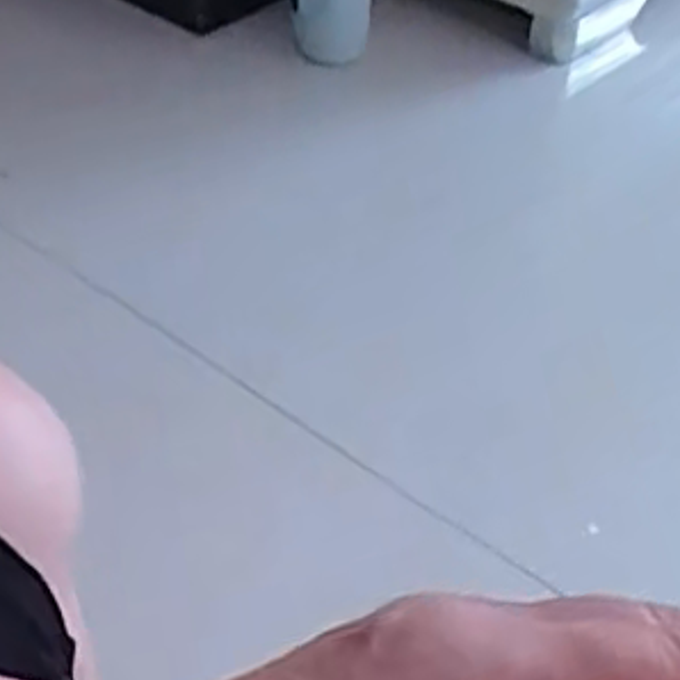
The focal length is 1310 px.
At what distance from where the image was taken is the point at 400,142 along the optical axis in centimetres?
136.5

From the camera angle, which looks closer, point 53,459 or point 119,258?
point 53,459

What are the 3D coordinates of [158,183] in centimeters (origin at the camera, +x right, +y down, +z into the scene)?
(-18.9, -16.3, 135.5)

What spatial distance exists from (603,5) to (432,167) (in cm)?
23.5

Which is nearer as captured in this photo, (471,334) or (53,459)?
(53,459)

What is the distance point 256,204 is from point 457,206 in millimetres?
234

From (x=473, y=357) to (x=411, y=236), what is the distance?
23.8 cm

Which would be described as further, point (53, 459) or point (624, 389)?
point (624, 389)

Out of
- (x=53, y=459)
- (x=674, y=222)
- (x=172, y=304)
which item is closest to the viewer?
(x=53, y=459)

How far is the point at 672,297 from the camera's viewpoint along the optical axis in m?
2.05

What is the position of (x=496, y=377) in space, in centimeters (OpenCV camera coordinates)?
(20.0, 4.9, 169.4)

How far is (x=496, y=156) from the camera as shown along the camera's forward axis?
1427mm

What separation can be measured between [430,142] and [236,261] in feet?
0.81

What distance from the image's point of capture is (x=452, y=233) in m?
1.51

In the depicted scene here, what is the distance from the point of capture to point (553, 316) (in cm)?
188.9

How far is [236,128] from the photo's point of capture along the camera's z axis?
133.6 centimetres

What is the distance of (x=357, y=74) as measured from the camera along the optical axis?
52.29 inches

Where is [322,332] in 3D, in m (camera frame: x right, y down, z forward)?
(-0.021, -0.009, 1.543)

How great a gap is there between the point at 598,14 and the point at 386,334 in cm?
45.3

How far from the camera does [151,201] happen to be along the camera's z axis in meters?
1.36

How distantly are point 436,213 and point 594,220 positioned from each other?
37.5 cm

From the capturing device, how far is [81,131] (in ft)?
4.33

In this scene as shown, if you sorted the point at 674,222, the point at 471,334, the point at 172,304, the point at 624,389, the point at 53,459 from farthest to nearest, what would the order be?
the point at 624,389 → the point at 674,222 → the point at 471,334 → the point at 172,304 → the point at 53,459
